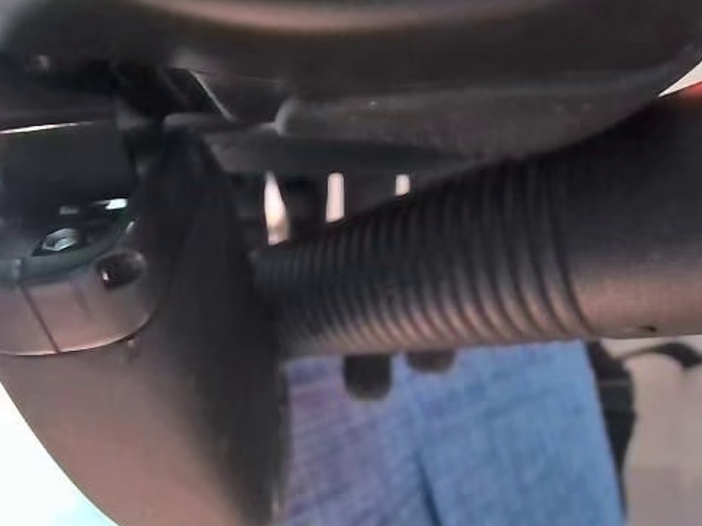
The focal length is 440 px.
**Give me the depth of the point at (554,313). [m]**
0.070 metres.

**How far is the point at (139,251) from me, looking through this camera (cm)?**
The depth is 6.1 centimetres.

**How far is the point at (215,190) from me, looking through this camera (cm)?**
Estimated at 7.4 centimetres.

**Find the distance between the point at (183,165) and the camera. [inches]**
Estimated at 2.7 inches.

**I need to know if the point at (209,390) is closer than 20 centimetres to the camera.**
Yes.

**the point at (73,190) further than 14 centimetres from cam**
No.

